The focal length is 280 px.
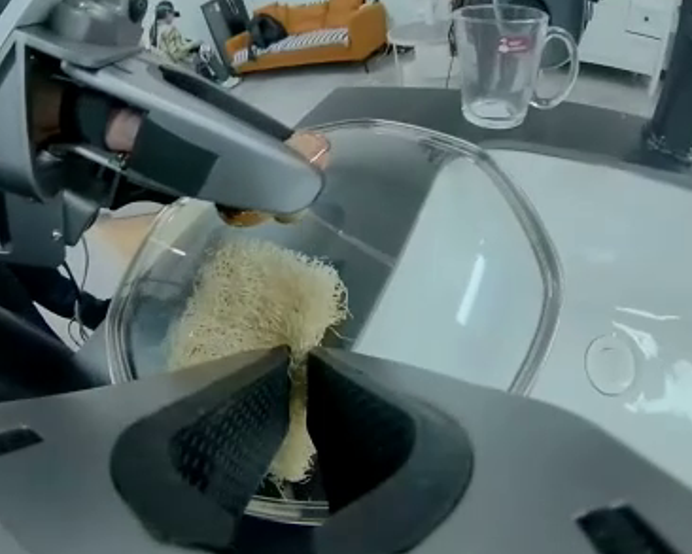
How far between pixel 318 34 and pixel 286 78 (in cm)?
56.0

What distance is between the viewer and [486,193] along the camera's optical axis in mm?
193

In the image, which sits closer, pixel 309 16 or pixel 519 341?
pixel 519 341

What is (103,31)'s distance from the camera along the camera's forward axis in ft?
0.19

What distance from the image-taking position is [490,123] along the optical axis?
0.755 feet

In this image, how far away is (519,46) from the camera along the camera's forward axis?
0.16 meters

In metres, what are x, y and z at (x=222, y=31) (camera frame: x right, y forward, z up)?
(-1.446, 2.420, 2.933)

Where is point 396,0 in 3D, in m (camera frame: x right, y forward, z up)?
(0.564, 1.857, 2.450)

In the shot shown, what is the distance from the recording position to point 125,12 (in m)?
0.06

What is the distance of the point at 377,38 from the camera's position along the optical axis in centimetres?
203.7

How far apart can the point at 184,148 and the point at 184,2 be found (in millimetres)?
4604

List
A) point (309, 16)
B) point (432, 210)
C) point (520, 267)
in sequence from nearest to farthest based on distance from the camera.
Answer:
point (520, 267), point (432, 210), point (309, 16)

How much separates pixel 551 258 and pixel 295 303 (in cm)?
14.2

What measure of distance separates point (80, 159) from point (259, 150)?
7.9 centimetres

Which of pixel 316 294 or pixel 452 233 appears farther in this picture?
pixel 452 233

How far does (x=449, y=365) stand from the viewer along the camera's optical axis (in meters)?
0.14

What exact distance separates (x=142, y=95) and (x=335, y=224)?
6.02 inches

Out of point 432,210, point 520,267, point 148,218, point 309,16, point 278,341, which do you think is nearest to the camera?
point 278,341

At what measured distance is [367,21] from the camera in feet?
6.14

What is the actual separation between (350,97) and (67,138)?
327 millimetres

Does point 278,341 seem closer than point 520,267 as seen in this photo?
Yes

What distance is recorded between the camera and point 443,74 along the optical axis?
59.81 inches

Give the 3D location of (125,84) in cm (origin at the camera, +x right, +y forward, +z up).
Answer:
(-6.9, 5.9, 5.8)
